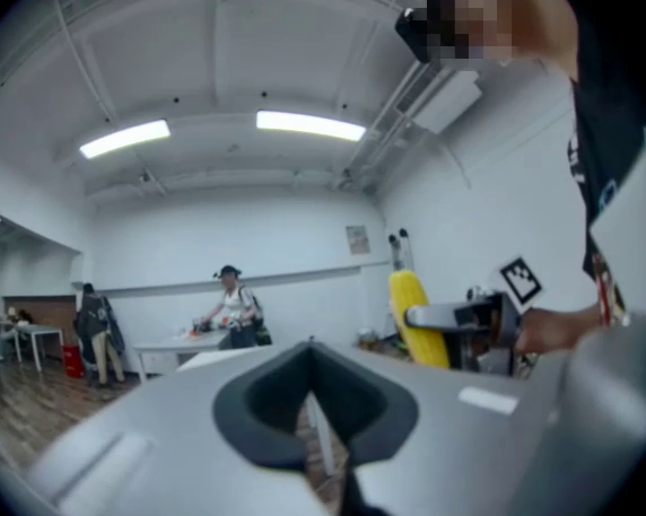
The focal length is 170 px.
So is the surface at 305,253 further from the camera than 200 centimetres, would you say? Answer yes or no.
yes
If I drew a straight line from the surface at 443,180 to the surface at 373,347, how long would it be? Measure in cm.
261.8 centimetres
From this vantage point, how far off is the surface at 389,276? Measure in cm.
327.6 centimetres
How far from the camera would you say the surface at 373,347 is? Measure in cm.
226.3 centimetres
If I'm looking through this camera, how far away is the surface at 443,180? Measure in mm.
2101 millimetres
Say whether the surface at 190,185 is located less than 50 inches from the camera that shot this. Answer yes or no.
no
